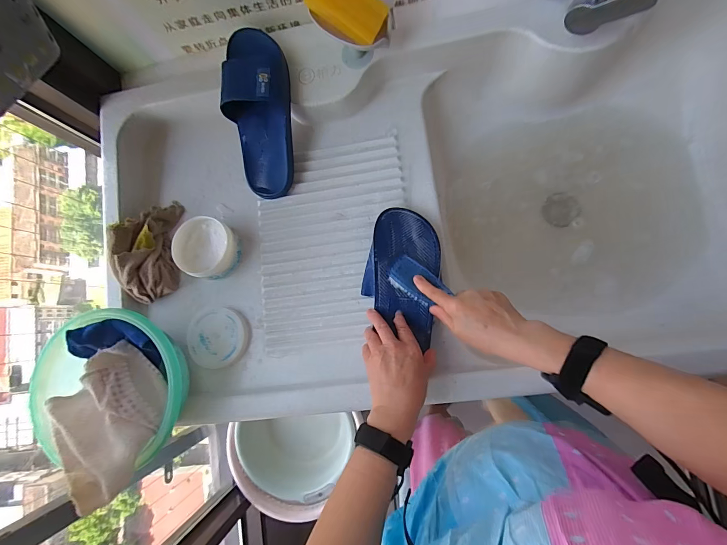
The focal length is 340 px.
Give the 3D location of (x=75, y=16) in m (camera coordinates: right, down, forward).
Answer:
(-0.447, -0.397, 0.532)

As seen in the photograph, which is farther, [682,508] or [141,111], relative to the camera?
[141,111]

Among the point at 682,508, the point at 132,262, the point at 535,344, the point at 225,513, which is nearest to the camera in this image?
the point at 682,508

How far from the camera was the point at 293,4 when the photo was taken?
539mm

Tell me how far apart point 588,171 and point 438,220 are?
0.337 m

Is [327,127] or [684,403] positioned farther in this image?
[327,127]

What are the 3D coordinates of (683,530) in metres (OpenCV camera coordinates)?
(0.221, 0.179, 0.237)

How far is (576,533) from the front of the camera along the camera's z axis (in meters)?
0.206

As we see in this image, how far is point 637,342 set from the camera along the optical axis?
0.530 m

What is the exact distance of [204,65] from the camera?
0.625 meters

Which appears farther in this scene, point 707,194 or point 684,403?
point 707,194

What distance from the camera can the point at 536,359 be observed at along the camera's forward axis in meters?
0.353

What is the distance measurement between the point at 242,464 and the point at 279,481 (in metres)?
0.109

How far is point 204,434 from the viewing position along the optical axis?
0.978 m

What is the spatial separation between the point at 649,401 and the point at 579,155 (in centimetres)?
50.9

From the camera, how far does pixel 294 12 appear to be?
1.810 feet

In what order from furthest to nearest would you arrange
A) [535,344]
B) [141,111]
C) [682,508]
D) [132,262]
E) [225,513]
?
[225,513], [141,111], [132,262], [535,344], [682,508]

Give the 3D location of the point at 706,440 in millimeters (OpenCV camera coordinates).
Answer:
(261, 128, 261)

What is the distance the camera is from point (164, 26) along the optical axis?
21.78 inches

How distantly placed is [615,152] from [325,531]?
0.757m

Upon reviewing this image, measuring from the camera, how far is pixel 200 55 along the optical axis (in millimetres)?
612

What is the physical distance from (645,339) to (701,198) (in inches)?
11.65

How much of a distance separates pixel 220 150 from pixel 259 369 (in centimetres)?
38.6
